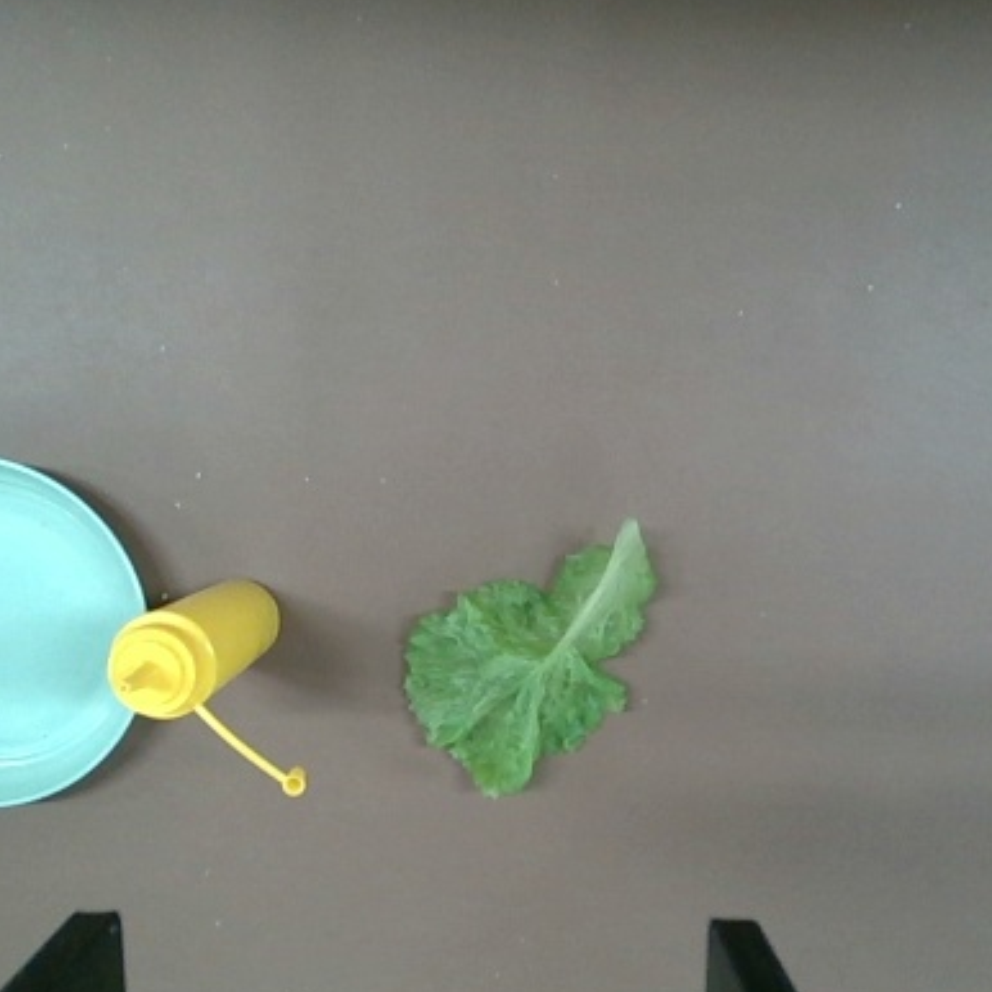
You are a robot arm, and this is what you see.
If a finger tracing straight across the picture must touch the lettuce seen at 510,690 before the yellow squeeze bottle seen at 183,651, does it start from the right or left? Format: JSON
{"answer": "right"}
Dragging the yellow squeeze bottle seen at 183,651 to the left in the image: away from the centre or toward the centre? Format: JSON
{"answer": "away from the centre"}
